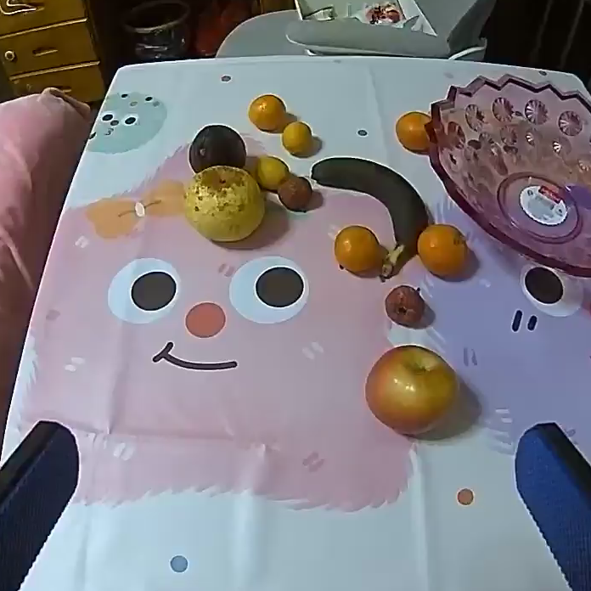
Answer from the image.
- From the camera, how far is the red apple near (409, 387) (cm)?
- 35 centimetres
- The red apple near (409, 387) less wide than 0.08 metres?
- Yes
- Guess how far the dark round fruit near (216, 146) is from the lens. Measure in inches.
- 19 inches
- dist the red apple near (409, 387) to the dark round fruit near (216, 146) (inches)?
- 11 inches
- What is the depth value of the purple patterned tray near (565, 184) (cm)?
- 52 centimetres
